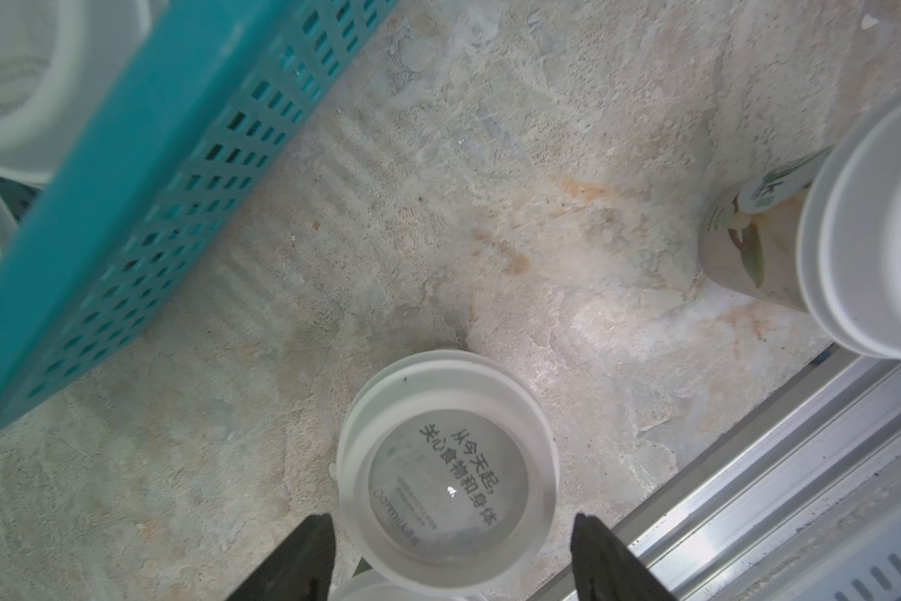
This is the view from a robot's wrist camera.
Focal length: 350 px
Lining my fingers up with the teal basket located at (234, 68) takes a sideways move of 1.8 in to the left.
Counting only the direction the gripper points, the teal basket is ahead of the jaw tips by 1.0 in.
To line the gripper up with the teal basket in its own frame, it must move 3.9 in up.
